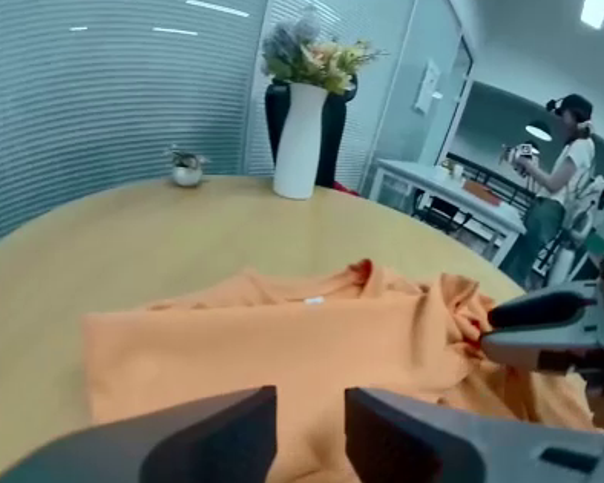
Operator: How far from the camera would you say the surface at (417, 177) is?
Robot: 132.9 cm.
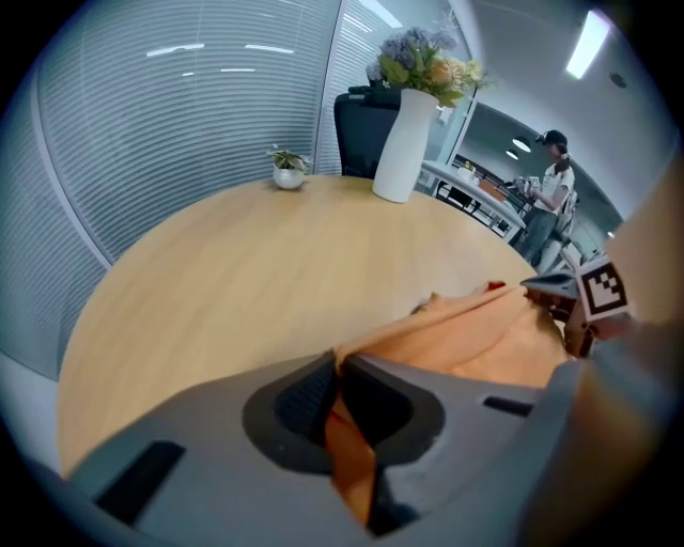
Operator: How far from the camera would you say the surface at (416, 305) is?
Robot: 16.6 cm.
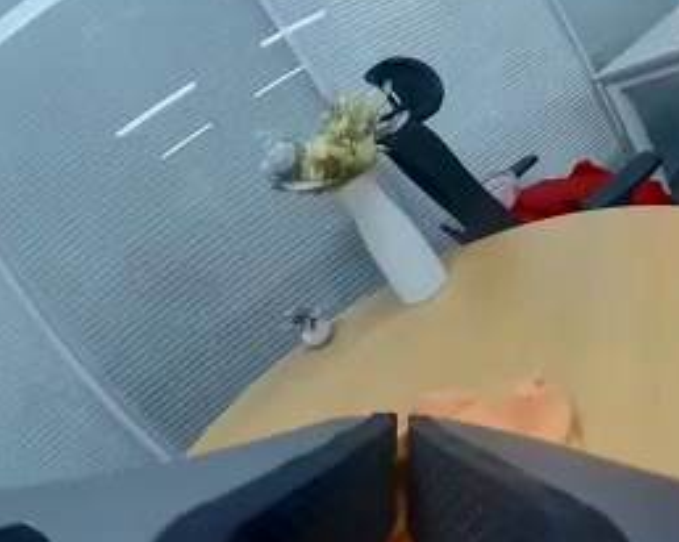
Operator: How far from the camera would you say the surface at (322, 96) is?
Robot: 116.8 cm.
